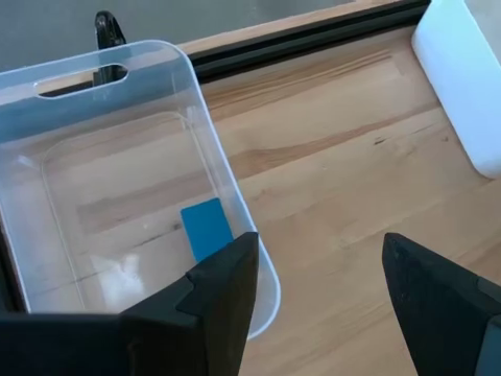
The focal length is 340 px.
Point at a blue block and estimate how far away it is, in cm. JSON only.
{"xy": [204, 217], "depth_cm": 24.6}
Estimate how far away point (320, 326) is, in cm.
27.3
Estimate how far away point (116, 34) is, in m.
0.273
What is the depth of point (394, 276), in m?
0.096
